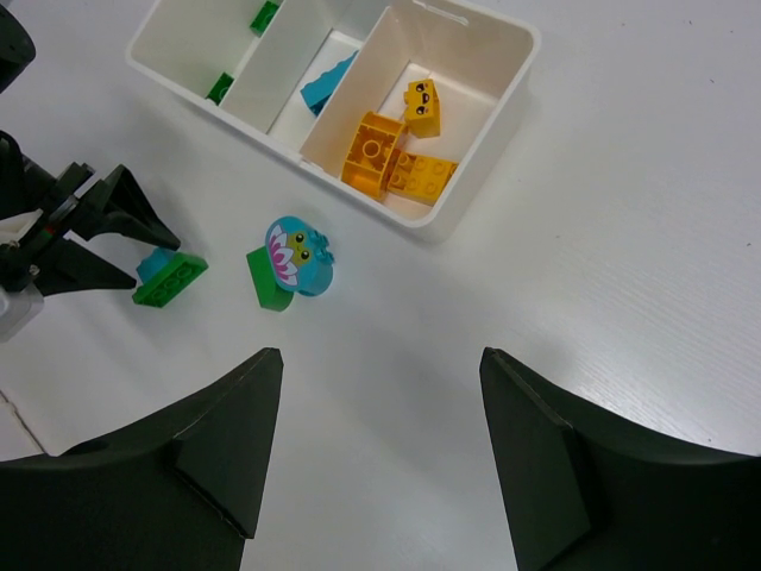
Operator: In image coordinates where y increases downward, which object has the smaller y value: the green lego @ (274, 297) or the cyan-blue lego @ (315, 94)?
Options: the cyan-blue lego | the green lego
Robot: the cyan-blue lego
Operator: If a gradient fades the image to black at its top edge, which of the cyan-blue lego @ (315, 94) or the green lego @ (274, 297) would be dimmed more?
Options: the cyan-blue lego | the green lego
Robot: the cyan-blue lego
